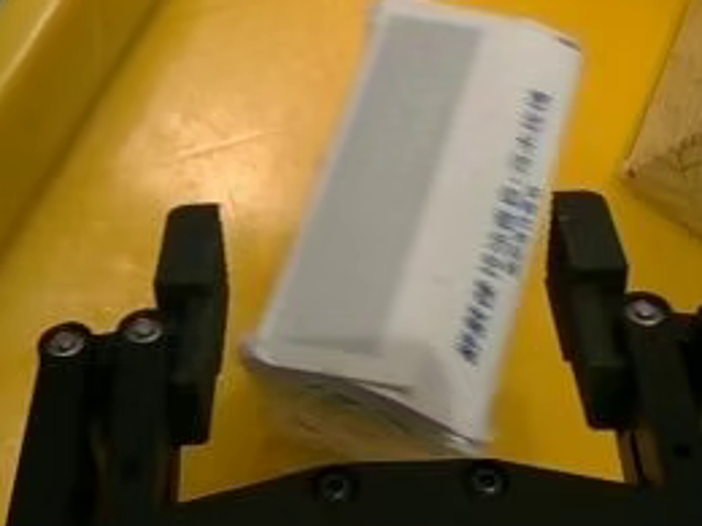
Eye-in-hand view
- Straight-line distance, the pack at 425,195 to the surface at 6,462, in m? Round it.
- Around 0.12 meters, point to point.
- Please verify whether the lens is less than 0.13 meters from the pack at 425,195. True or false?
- false
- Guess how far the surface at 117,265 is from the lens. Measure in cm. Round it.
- 24 centimeters.
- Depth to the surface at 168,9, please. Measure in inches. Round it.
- The depth is 10 inches.
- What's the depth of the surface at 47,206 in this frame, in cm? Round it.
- The camera is 24 centimeters from the surface at 47,206.
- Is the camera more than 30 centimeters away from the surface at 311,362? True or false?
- false
